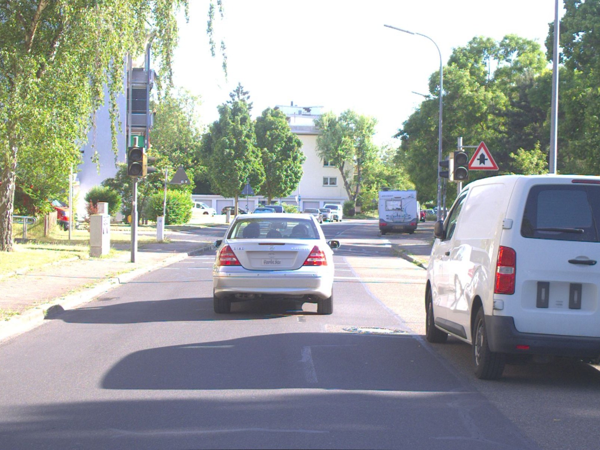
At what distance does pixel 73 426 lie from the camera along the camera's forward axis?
29.1ft

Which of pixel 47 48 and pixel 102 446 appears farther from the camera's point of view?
pixel 47 48

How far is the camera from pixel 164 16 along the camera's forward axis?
114 feet

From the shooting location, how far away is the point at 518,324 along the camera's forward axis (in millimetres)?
11076

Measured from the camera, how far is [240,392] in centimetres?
1058

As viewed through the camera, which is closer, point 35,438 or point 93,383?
point 35,438

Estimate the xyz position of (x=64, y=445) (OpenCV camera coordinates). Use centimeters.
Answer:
(-150, 140, 817)

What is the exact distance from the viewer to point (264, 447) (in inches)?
321

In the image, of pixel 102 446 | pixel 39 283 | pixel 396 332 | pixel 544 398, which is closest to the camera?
pixel 102 446

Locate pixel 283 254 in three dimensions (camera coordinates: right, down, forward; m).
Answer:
(-0.22, 0.39, 16.79)

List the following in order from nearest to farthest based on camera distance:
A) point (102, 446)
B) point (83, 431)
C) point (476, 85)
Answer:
point (102, 446)
point (83, 431)
point (476, 85)

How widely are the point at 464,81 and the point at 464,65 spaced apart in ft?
3.13

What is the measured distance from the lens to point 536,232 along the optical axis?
1106cm

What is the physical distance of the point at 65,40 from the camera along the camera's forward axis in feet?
104

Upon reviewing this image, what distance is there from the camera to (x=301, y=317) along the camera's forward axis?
17.3 metres

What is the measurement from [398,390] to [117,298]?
11.5 meters

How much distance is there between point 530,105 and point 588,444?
2424 inches

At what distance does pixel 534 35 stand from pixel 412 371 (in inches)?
2636

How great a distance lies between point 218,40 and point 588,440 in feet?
75.7

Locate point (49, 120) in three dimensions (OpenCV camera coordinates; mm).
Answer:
(-5891, -2446, 30117)

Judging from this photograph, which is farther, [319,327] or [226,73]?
[226,73]

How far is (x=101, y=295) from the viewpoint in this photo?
870 inches

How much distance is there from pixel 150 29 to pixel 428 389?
23.1m
